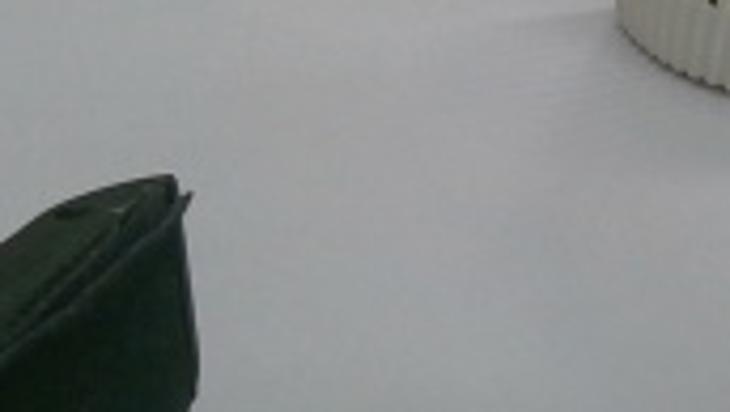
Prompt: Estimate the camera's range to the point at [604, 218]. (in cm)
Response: roughly 24.7 cm

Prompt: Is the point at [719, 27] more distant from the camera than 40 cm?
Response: no

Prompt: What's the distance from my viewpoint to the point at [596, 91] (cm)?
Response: roughly 31.0 cm

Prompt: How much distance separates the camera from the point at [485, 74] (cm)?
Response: roughly 31.9 cm

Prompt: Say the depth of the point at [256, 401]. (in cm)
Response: roughly 19.7 cm

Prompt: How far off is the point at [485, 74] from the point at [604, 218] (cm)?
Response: roughly 9.0 cm

